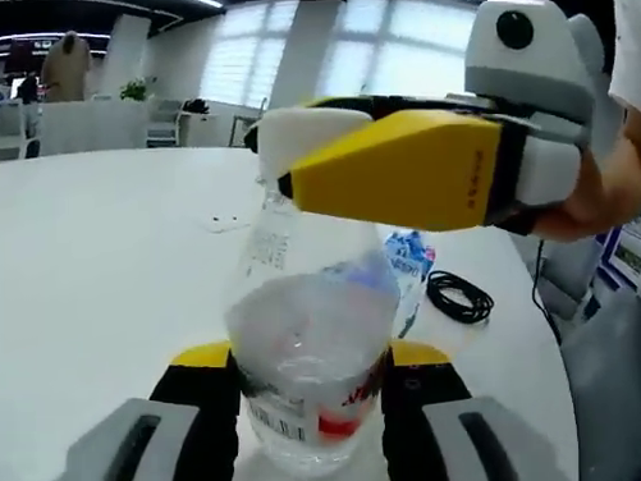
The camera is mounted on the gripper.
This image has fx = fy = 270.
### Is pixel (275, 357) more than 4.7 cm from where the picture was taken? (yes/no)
yes

